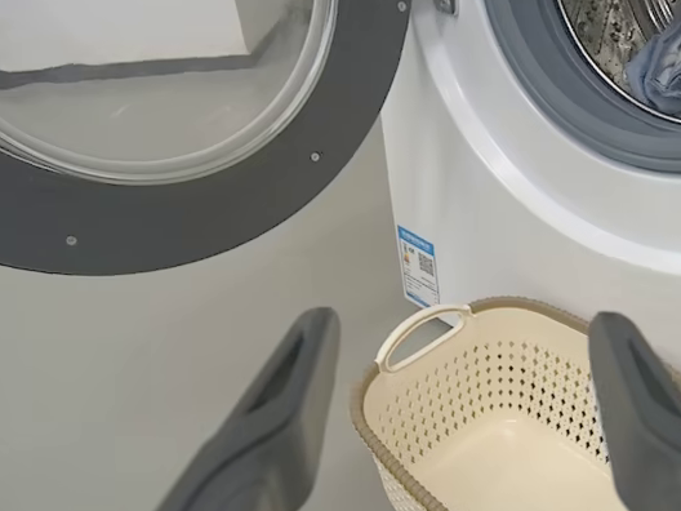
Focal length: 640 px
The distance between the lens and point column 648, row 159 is 43.6 cm.
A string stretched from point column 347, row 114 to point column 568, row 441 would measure 36.9 cm.
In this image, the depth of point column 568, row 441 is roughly 58.7 cm.
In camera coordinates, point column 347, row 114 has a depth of 52.7 cm.
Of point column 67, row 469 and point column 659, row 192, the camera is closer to point column 659, row 192.
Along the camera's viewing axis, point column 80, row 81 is 39.7 cm out.
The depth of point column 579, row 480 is 56.3 cm.
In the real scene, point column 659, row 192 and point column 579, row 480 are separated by 28.3 cm, point to point.
